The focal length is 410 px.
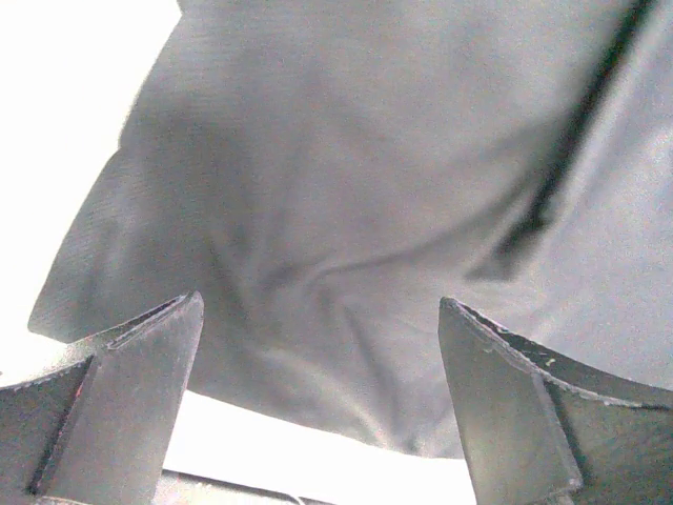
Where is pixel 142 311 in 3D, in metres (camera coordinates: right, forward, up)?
(-0.080, 0.170, -0.024)

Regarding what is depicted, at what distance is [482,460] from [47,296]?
160 mm

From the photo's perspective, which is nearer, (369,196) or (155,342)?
(155,342)

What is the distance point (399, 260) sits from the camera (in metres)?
0.196

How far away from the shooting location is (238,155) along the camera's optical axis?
0.149 meters

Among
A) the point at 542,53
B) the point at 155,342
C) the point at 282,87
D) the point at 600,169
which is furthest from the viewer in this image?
the point at 600,169

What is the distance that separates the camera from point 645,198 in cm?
22.5

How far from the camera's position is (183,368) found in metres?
0.132

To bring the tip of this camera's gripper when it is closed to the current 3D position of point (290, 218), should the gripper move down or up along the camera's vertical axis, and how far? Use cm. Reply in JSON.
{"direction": "up", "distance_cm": 3.3}

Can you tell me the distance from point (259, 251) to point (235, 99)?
6.1cm

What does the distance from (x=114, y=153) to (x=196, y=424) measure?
142mm

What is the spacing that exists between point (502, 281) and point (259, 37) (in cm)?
17.0

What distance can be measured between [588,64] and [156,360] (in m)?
0.201

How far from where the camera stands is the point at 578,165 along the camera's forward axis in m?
0.199

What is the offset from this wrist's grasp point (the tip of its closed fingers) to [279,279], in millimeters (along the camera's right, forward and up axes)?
(-19, 32, 7)

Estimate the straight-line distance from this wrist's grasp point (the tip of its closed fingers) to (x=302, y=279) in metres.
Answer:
0.037

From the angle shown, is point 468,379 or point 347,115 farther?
point 347,115

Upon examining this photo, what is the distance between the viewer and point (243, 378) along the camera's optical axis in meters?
0.204

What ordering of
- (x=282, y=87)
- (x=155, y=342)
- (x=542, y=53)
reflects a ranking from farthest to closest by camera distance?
(x=542, y=53) → (x=282, y=87) → (x=155, y=342)

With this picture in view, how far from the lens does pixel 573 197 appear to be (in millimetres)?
209

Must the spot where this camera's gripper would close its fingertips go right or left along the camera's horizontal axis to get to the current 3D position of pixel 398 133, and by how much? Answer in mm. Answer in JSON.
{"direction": "right", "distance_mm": 31}

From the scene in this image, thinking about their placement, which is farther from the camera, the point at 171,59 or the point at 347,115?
the point at 347,115

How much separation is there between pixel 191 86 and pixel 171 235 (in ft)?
0.180

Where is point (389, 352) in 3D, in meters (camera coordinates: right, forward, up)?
(0.030, 0.225, -0.053)

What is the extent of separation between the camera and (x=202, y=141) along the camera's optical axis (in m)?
0.144

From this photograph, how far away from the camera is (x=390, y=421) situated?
0.839 feet

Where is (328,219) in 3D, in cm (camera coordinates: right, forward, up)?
(-0.3, 17.4, 1.5)
